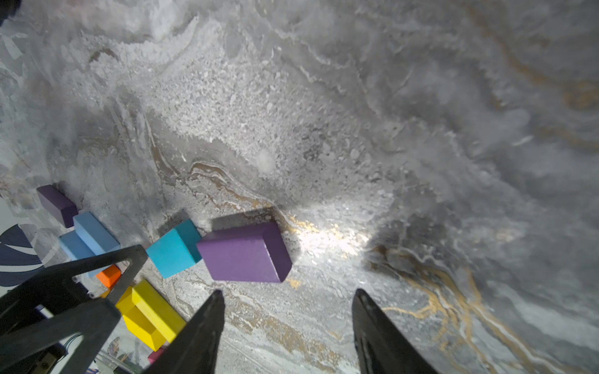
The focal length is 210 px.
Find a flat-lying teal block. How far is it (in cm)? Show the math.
Pixel: (173, 253)
Edge pixels: (166, 233), (189, 267)
Span in the image = √((189 − 166)² + (267 − 233)²) = 41 px
True span ≈ 2.9 cm
Distance = focal length × true span ÷ span in the image = 210 × 2.9 ÷ 41 = 14.9 cm
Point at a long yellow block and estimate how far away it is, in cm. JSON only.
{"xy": [163, 316], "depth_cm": 22.5}
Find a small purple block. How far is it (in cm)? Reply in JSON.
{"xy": [244, 253], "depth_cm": 12.4}
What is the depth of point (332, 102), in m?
0.090
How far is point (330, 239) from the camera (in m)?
0.112
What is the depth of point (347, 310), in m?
0.122
